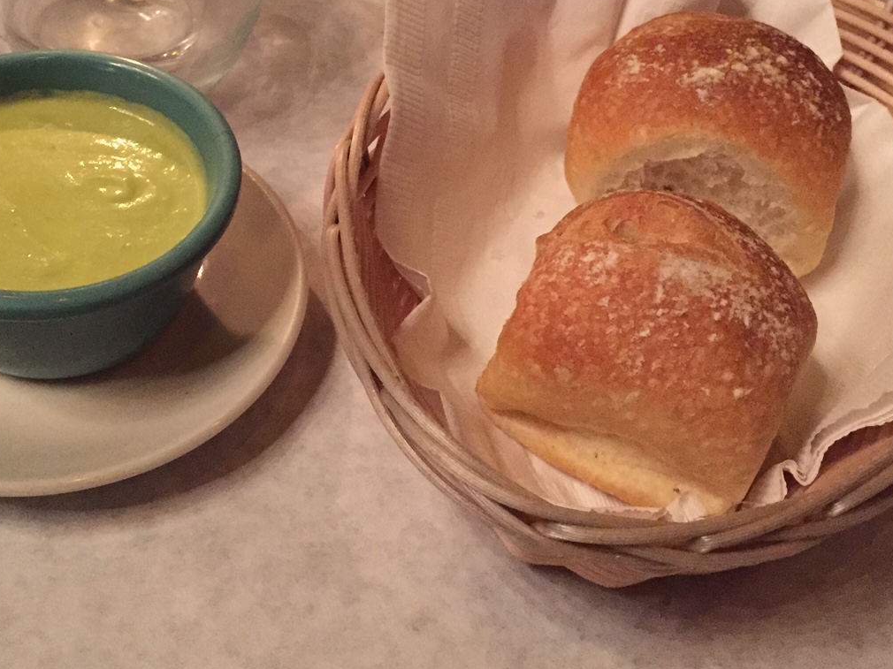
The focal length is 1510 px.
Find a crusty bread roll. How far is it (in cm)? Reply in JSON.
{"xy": [652, 350], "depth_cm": 39.9}
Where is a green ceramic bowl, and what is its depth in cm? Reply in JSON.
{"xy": [54, 311], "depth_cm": 36.9}
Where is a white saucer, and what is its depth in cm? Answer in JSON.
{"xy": [18, 416], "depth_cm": 39.7}
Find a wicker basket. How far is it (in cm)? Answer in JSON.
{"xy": [858, 469], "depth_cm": 36.1}
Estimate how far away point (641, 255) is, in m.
0.41
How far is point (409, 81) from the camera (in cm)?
44.2
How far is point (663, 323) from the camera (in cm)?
40.1
